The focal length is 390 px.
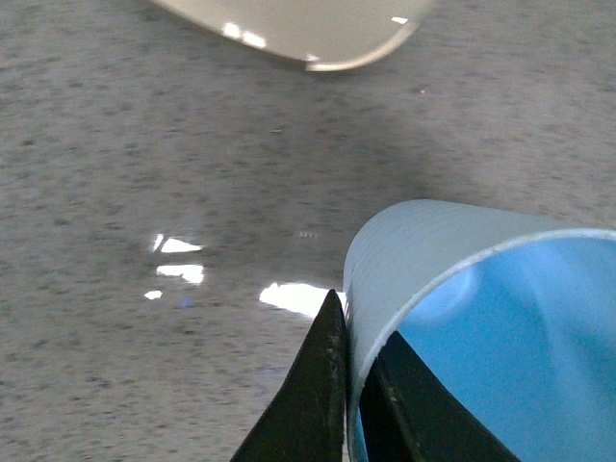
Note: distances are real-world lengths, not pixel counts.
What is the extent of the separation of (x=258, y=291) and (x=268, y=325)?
17 mm

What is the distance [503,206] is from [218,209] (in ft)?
0.45

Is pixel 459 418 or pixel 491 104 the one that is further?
pixel 491 104

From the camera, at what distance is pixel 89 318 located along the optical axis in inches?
6.20

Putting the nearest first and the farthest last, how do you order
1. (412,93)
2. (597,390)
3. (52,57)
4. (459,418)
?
1. (459,418)
2. (597,390)
3. (52,57)
4. (412,93)

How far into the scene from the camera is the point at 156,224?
0.16 metres

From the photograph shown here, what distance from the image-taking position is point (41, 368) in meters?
0.16

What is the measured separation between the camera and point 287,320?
0.17 metres

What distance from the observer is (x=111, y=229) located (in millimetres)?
155

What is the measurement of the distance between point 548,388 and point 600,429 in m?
0.02

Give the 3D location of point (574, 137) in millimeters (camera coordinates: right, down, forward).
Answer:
(133, -50, 190)

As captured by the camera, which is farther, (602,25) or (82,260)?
(602,25)

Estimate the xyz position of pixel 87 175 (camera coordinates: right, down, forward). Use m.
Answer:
(-0.087, -0.024, 0.151)

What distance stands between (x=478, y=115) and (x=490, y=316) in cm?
9.3

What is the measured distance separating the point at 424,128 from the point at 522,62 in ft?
0.19

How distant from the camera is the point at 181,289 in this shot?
163 mm

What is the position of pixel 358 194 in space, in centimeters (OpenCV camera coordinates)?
(2.3, -1.9, 17.2)

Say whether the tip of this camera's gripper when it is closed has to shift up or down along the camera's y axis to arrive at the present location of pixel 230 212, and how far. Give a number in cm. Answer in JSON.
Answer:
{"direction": "up", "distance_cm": 3.2}

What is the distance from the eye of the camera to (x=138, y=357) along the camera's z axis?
0.16 meters

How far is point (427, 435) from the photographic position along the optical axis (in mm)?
58

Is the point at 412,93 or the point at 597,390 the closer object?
the point at 597,390

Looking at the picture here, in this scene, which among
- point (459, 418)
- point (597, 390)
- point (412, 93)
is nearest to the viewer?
point (459, 418)

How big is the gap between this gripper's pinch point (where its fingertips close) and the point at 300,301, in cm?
7.3

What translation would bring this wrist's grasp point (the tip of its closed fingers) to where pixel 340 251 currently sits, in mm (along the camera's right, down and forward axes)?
(6, -15, 72)

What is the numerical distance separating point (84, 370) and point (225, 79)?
134 mm

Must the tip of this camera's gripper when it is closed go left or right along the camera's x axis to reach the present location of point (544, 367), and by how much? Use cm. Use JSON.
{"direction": "right", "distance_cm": 6.7}

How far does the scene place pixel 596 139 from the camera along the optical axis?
0.19m
